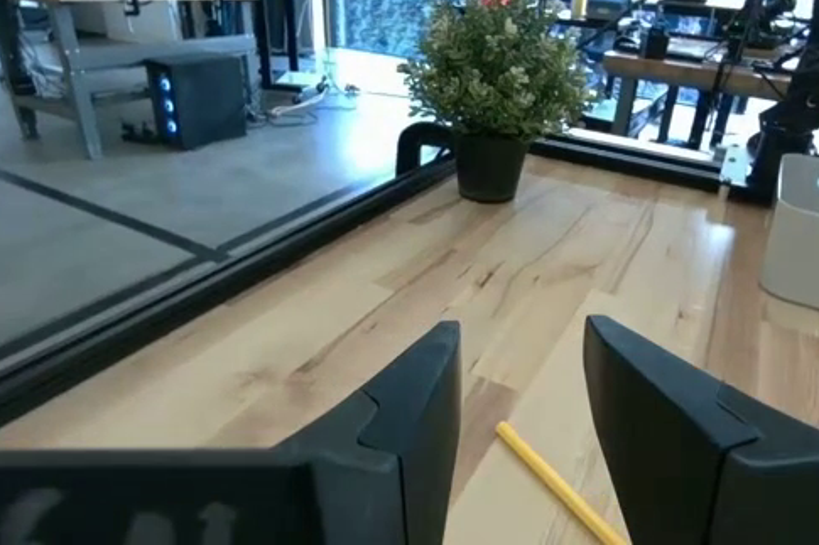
<question>Under 40 centimeters from my fingertips to the yellow pencil at (590,518)?
[1] No [2] Yes</question>
<answer>2</answer>
